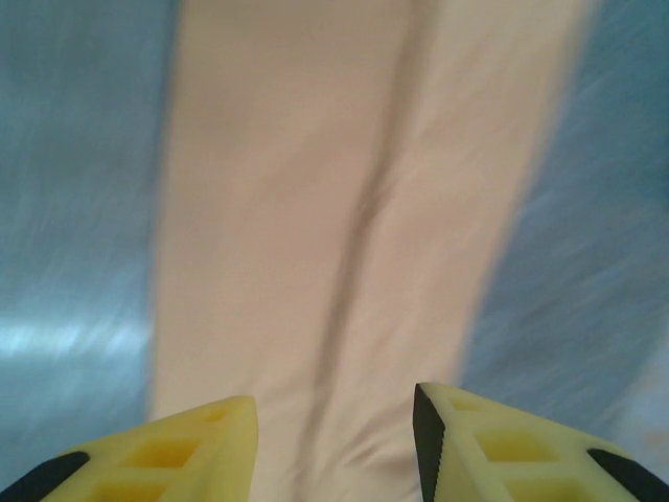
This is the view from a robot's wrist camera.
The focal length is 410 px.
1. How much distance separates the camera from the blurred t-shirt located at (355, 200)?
The blurred t-shirt located at (355, 200) sits 21.1 centimetres from the camera.
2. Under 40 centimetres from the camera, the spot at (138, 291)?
Yep.
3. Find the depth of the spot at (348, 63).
The spot at (348, 63) lies at roughly 18.3 centimetres from the camera.
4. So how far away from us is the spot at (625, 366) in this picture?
The spot at (625, 366) is at a depth of 47.6 centimetres.
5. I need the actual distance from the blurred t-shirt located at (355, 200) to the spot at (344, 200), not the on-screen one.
Measured in 3D, the distance from the blurred t-shirt located at (355, 200) to the spot at (344, 200) is 0.7 centimetres.
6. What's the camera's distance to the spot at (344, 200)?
The spot at (344, 200) is at a depth of 20.8 centimetres.
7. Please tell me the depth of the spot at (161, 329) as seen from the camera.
The range from the camera to the spot at (161, 329) is 18.4 centimetres.
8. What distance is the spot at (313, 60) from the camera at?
The range from the camera to the spot at (313, 60) is 17.5 centimetres.
